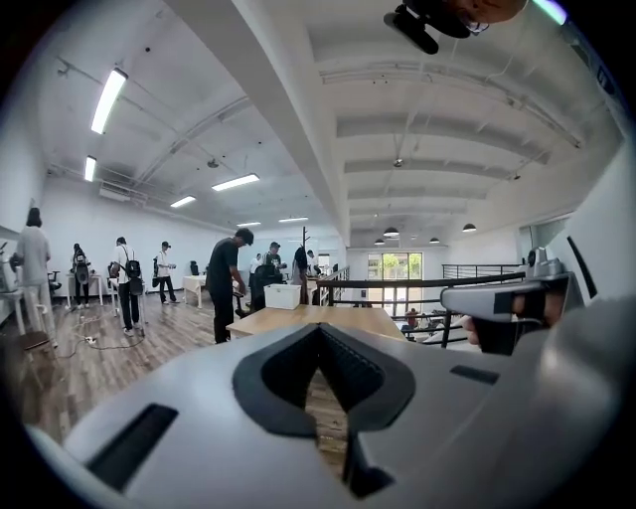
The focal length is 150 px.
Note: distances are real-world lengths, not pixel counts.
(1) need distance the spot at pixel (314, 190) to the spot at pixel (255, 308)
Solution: approx. 164.7 cm
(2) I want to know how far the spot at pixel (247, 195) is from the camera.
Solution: approx. 440.0 cm
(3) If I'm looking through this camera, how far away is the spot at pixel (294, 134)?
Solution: approx. 89.2 cm
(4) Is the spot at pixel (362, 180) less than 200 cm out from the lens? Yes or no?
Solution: no
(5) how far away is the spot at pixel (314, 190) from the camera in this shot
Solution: approx. 176.7 cm
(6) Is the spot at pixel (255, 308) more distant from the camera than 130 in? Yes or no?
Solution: no
